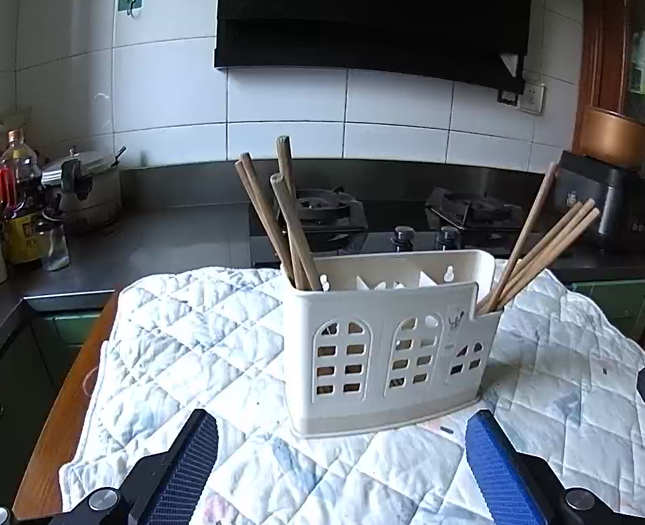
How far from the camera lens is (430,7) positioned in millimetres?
939

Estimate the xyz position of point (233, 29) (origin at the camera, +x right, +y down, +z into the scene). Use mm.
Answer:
(-229, -598, 915)

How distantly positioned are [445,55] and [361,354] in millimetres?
1021

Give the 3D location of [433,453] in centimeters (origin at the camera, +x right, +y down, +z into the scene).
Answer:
(9.5, 16.2, 31.6)

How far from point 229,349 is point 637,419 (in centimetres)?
48.0

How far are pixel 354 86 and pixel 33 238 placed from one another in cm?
89.4

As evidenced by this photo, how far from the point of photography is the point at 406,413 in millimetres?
349

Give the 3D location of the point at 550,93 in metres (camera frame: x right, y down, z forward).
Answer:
(0.764, -0.601, 1.172)

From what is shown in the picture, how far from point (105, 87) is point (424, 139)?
936 mm

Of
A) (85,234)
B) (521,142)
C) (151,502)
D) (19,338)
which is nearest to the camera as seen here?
(151,502)

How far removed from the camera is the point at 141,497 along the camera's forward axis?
70 millimetres

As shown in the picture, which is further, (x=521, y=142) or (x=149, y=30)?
(x=521, y=142)

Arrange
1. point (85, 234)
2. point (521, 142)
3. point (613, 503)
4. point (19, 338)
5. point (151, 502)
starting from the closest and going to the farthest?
point (151, 502) < point (613, 503) < point (19, 338) < point (85, 234) < point (521, 142)

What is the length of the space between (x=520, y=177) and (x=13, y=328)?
4.712ft

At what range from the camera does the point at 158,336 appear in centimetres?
47.2

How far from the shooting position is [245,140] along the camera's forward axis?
3.600ft

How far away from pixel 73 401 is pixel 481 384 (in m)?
0.445

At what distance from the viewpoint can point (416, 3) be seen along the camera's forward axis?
930 mm

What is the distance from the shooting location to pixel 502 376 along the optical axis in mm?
416

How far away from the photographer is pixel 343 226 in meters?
0.899

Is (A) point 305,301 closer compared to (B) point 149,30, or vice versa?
(A) point 305,301

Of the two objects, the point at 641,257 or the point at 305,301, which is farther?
the point at 641,257

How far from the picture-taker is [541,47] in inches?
43.43
